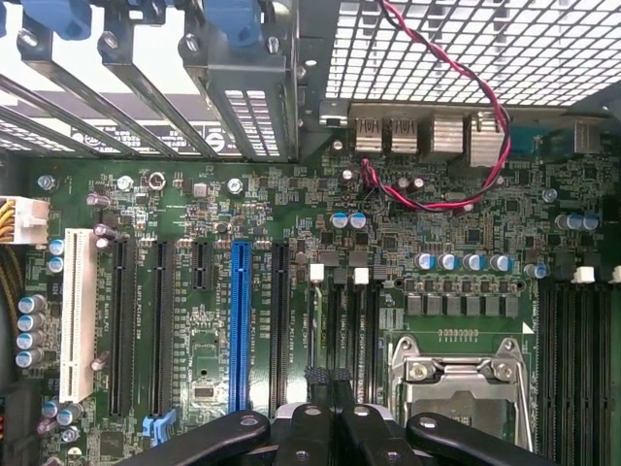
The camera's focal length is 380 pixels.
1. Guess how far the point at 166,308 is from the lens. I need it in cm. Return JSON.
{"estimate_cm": 20.1}
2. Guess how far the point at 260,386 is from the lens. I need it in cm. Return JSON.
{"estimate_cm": 20.3}
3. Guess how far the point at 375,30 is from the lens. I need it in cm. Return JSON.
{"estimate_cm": 11.4}
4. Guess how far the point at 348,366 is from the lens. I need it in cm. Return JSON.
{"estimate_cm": 20.3}
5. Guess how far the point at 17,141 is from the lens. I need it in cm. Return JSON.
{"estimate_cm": 17.4}
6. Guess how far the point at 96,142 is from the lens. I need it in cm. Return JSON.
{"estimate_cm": 17.6}
